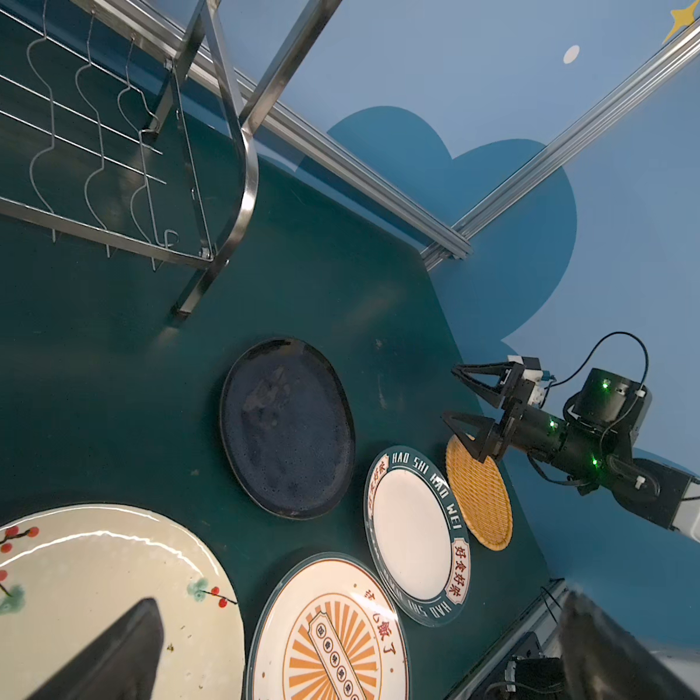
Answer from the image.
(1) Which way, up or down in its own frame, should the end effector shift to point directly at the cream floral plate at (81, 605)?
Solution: Down.
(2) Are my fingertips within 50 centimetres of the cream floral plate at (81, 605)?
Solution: Yes.
